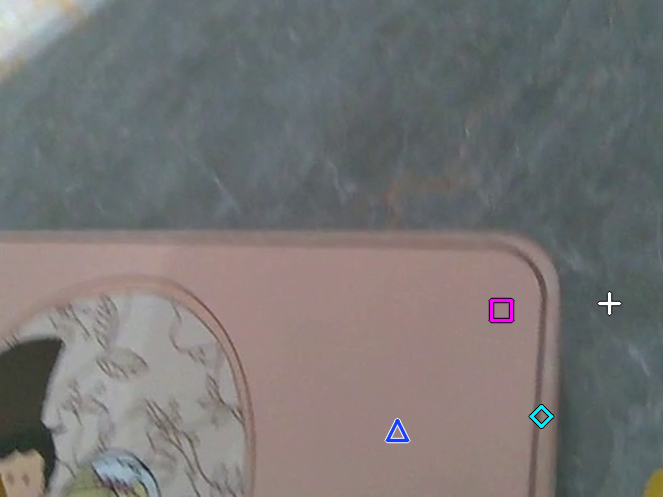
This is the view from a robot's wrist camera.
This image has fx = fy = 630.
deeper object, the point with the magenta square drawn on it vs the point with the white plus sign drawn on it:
the point with the white plus sign drawn on it
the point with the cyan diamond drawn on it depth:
5.4 inches
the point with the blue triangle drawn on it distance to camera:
5.7 inches
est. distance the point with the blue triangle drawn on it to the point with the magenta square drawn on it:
1.5 inches
